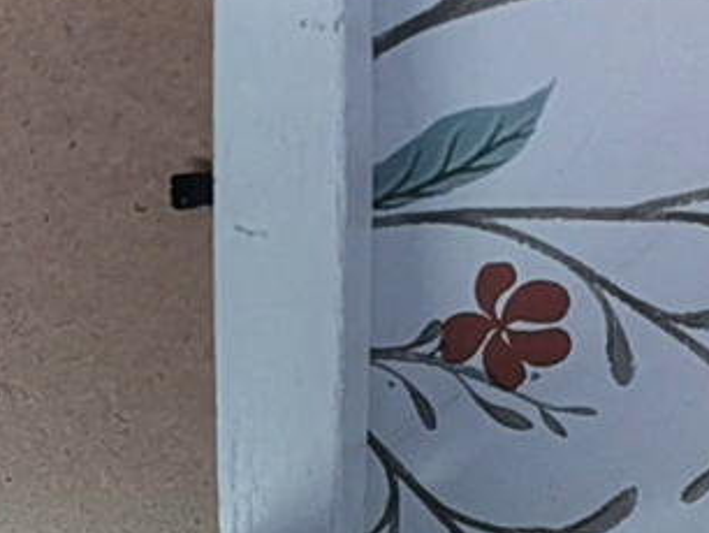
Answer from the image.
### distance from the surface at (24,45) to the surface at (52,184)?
1.9 cm

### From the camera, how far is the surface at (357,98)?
8.7 cm

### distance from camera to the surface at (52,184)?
9.8 cm

